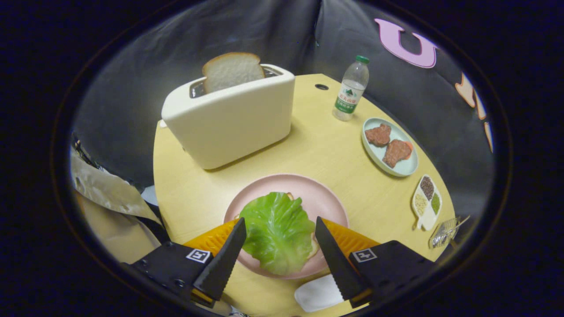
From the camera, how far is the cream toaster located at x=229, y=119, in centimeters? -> 18.0
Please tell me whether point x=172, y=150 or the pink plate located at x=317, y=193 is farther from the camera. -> point x=172, y=150
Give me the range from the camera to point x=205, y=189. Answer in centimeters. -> 24.6
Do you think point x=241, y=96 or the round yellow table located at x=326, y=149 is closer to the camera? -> point x=241, y=96
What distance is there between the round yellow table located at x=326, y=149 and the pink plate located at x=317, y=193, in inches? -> 5.0
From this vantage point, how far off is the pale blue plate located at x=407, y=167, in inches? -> 11.2
